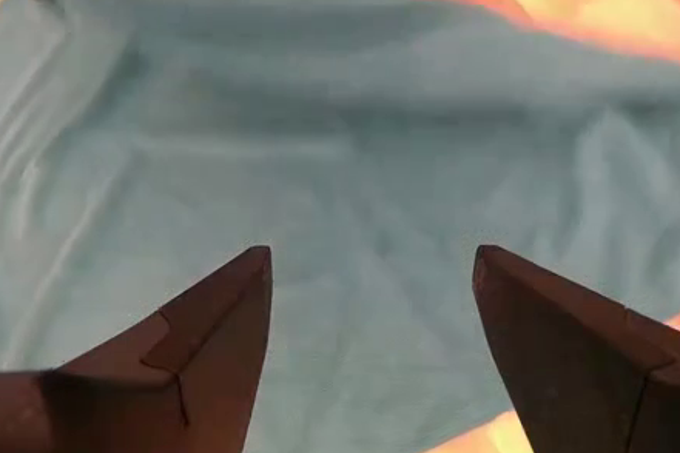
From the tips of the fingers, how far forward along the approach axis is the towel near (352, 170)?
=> 0.171 metres
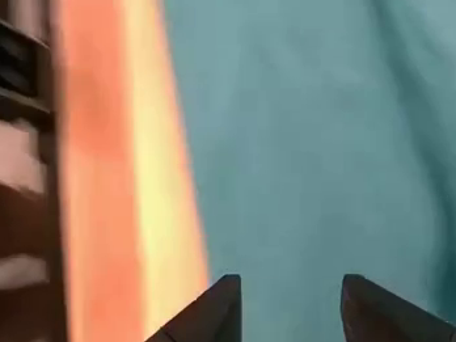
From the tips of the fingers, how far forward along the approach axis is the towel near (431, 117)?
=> 0.071 metres
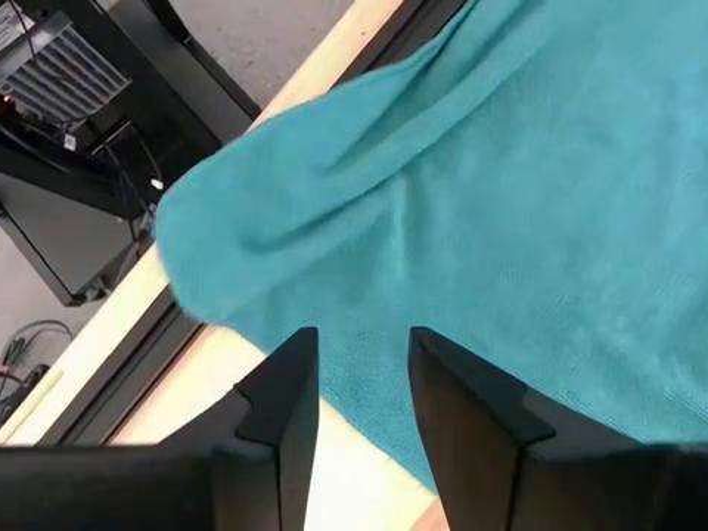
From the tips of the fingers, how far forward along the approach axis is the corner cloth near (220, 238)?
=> 0.110 metres
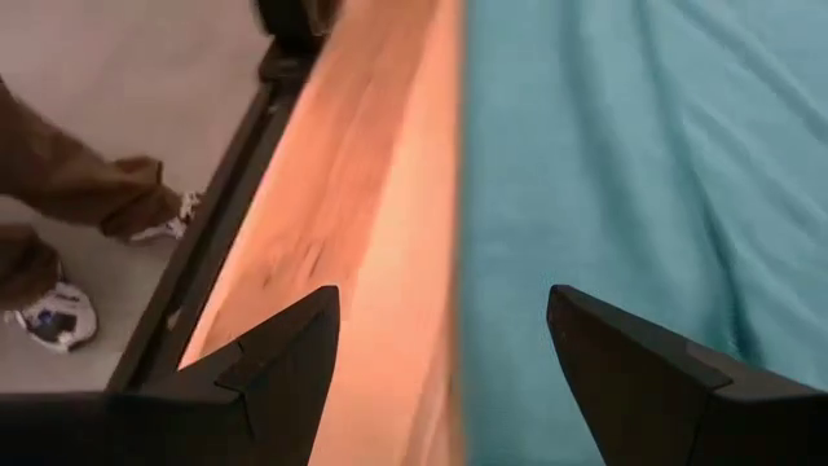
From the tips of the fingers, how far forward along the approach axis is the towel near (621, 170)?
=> 0.091 metres
